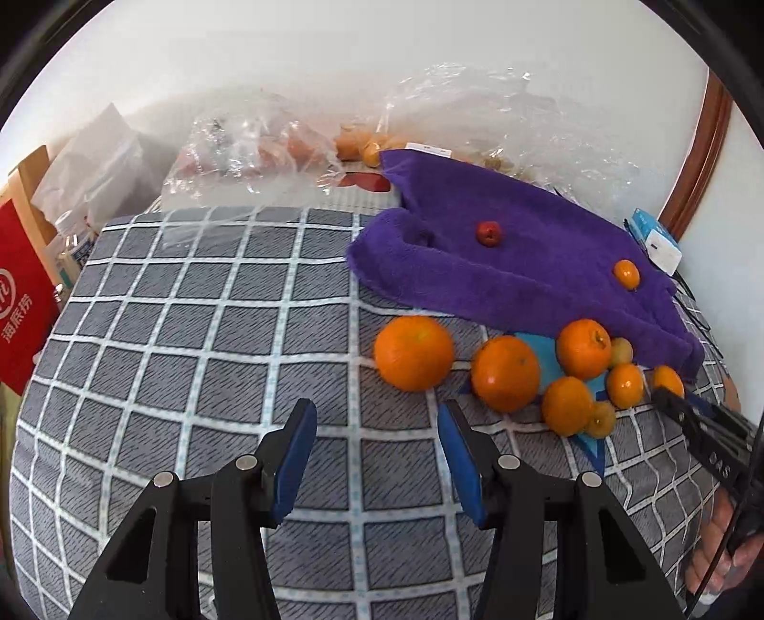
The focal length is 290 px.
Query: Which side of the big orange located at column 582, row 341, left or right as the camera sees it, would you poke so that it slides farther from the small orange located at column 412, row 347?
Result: Left.
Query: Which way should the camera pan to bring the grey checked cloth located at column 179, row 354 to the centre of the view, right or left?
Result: Left.
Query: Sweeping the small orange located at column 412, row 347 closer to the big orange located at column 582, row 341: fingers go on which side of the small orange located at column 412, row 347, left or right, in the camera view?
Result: Left.
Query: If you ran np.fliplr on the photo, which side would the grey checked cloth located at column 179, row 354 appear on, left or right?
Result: Right.
